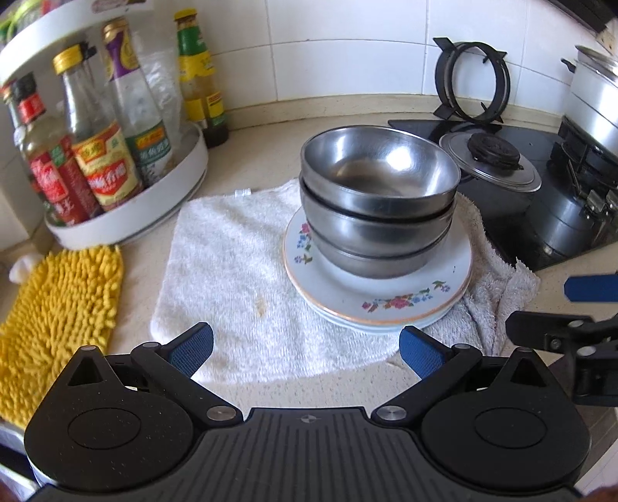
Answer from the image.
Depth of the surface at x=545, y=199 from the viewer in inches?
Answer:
13.1
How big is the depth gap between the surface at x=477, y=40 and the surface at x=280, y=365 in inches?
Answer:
8.5
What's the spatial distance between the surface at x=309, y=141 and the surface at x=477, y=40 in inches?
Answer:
24.3
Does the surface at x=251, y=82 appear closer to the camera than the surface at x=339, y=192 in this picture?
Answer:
No
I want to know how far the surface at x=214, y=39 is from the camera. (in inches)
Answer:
15.3
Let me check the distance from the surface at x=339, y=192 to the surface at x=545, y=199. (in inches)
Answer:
15.9
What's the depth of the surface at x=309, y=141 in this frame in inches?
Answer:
7.6
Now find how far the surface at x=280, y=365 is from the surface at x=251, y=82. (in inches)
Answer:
19.8
